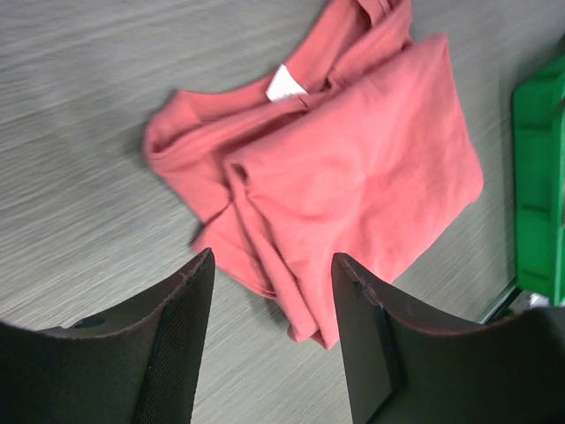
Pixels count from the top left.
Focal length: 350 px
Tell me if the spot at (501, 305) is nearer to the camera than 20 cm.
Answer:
No.
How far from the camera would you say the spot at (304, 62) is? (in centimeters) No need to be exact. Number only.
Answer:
26
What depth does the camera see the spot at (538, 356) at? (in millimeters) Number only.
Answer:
38
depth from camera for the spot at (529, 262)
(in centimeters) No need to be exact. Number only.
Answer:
54
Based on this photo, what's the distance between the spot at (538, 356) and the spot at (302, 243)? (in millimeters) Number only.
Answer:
219
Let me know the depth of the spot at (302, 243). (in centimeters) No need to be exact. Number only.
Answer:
26
